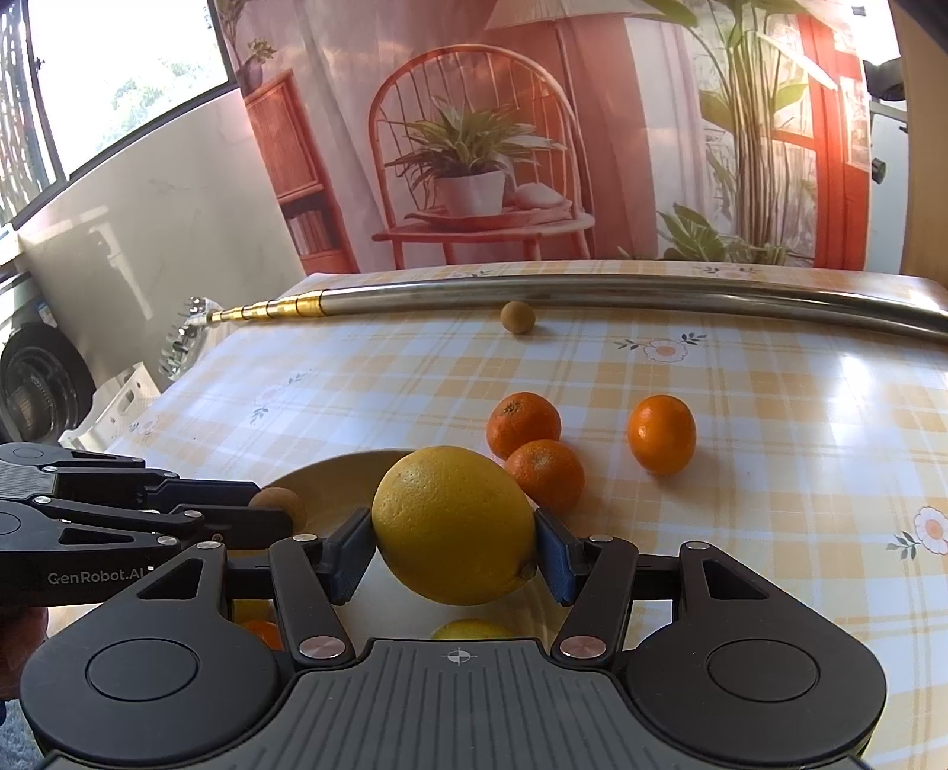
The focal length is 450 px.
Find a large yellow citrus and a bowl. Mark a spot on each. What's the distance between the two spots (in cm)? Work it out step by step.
Large yellow citrus: pixel (454, 525), depth ≈ 12.2 cm
Bowl: pixel (332, 474), depth ≈ 23.0 cm
Offset across the image ≈ 6.5 cm
Depth offset = 23.0 - 12.2 = 10.8 cm
Distance = sqrt(offset across the image^2 + depth offset^2) = sqrt(6.5^2 + 10.8^2) = 12.6 cm
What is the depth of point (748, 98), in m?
0.415
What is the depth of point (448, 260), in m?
0.878
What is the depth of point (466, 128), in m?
0.665
